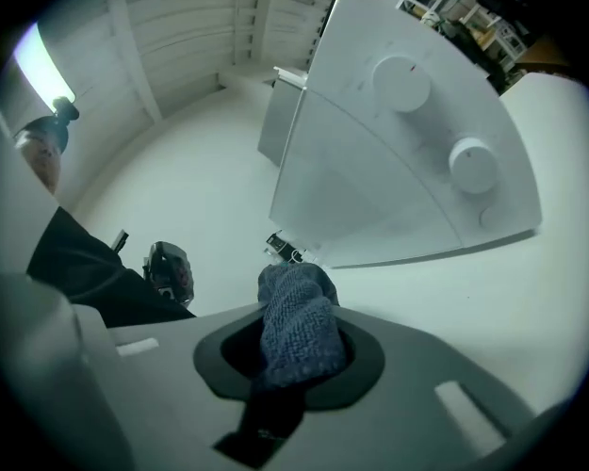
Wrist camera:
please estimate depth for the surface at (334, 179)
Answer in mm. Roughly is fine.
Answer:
170 mm
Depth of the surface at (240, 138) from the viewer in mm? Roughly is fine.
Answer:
1034 mm
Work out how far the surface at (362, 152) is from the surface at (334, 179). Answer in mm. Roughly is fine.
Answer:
54 mm
